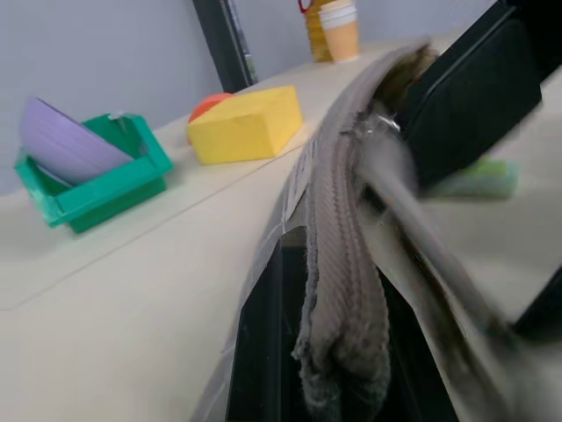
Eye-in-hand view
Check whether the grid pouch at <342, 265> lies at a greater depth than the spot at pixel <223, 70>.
No
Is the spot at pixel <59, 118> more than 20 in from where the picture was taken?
No
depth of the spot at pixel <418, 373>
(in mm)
Roughly 58 mm
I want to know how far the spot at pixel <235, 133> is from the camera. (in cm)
Roughly 36.0 cm
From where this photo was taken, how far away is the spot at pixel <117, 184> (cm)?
Roughly 32.4 cm
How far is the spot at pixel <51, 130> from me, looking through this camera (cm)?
Roughly 31.0 cm
